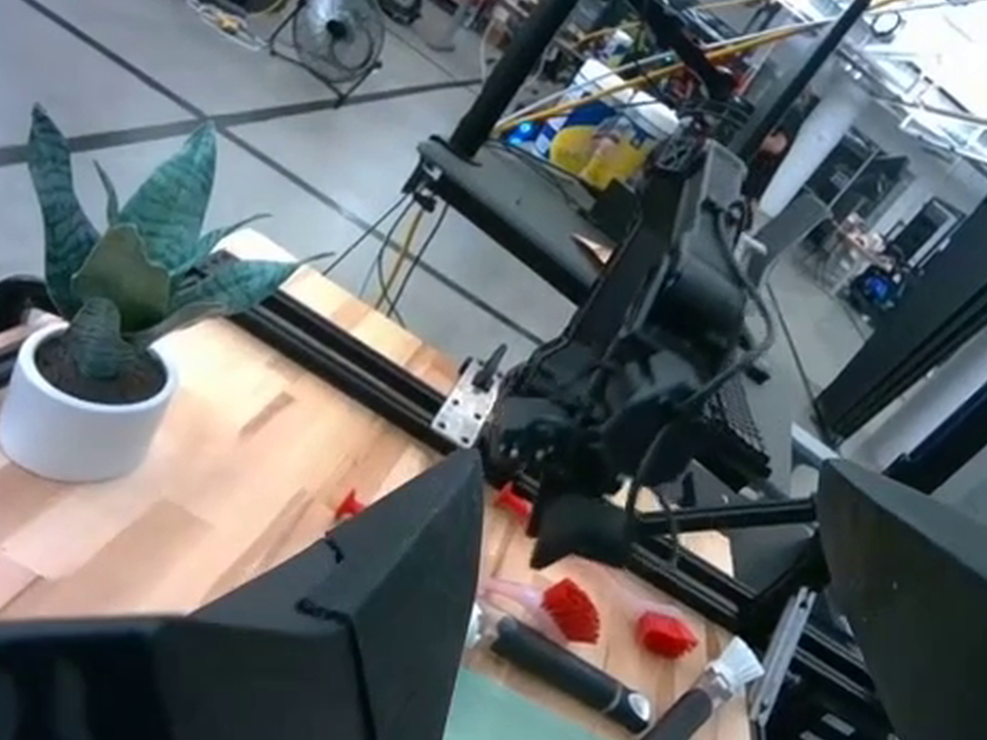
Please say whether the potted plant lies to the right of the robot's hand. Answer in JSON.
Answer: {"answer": false}
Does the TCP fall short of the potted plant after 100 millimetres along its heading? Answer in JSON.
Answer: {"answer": true}
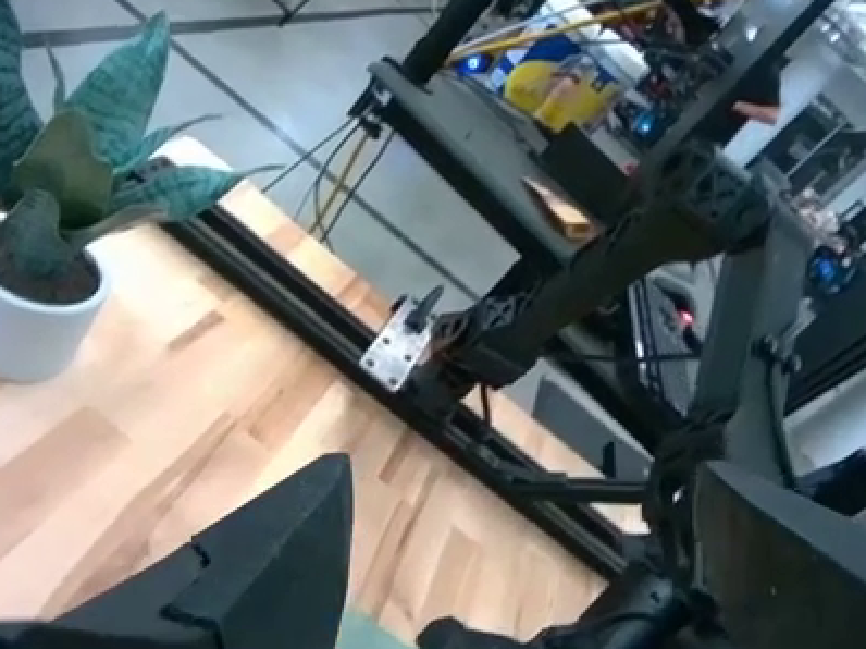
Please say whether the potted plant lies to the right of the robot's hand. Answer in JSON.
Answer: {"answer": false}
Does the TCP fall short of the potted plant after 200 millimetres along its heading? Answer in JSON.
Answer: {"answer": true}
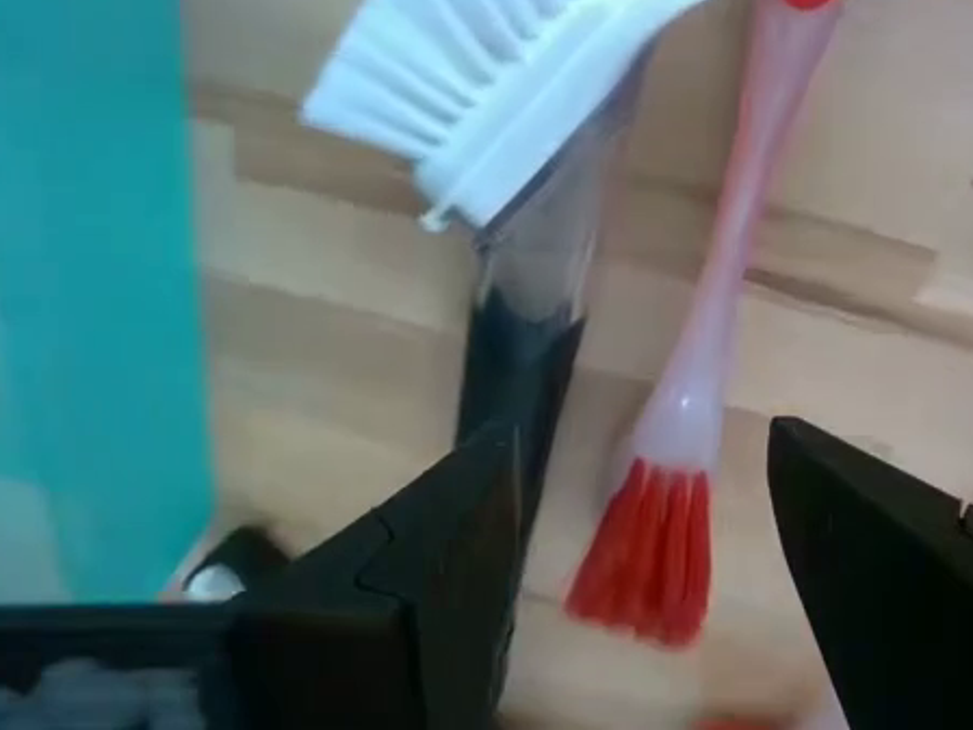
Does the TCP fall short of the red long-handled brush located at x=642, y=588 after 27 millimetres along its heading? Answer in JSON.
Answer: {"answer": true}
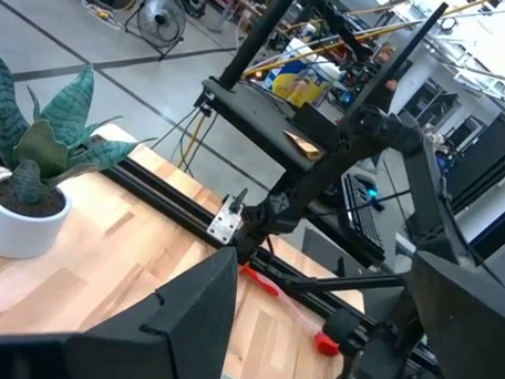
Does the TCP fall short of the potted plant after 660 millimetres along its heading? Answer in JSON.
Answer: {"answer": false}
